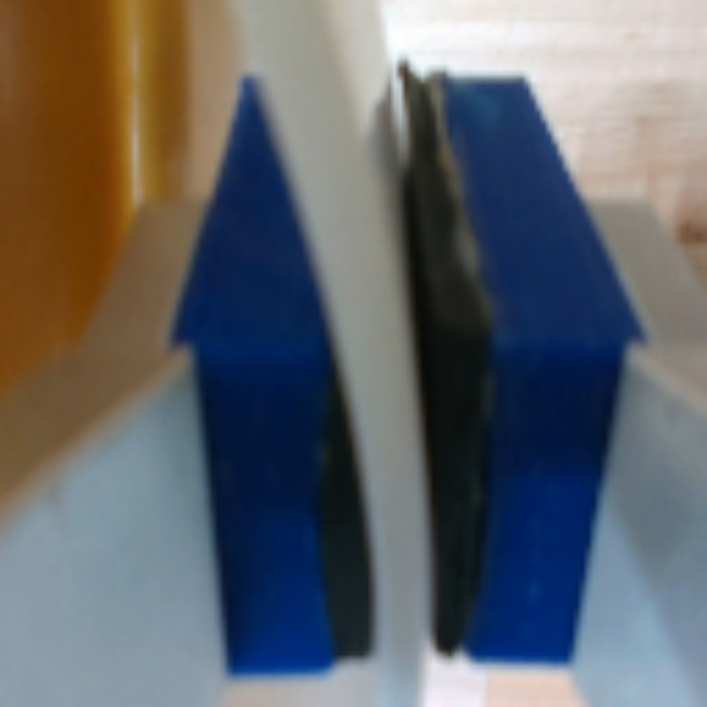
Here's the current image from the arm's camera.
[INFO] the spot at pixel (615, 69) camera range: 8.7 inches
[INFO] distance camera to the spot at pixel (588, 168): 9.2 inches
[INFO] distance between the spot at pixel (649, 190) and the spot at pixel (676, 168): 0.4 inches
[INFO] Euclidean the spot at pixel (615, 102)–the spot at pixel (615, 69): 0.3 inches
[INFO] lens-to-spot at pixel (676, 168) distance: 9.2 inches
[INFO] the spot at pixel (560, 102) camera depth: 8.9 inches
[INFO] the spot at pixel (615, 102) depth value: 8.9 inches
